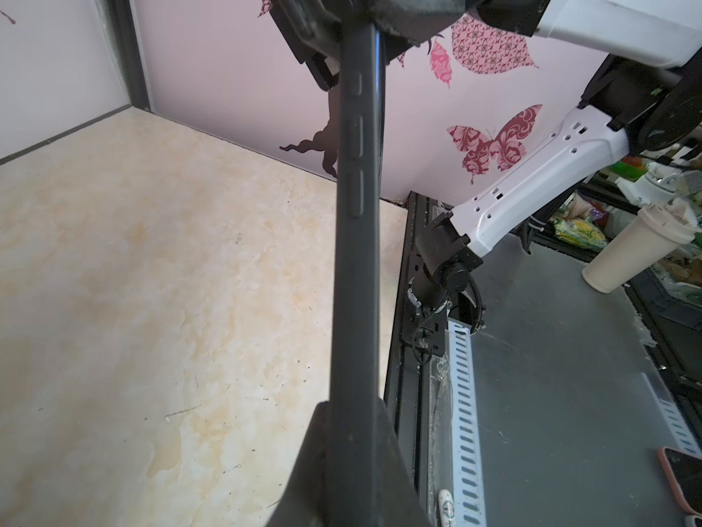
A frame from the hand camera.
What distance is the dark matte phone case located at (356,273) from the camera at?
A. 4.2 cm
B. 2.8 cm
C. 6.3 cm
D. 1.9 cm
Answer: C
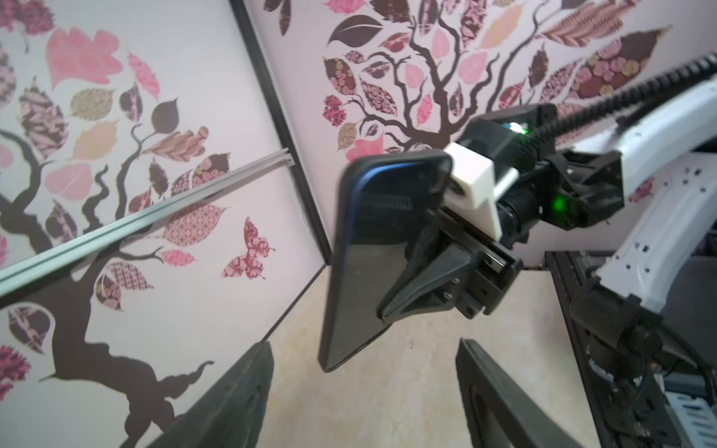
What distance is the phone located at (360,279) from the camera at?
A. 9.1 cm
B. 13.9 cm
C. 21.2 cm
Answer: B
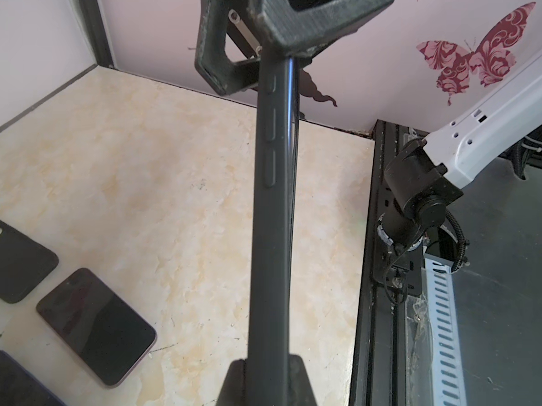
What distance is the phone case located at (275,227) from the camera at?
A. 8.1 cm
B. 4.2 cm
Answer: A
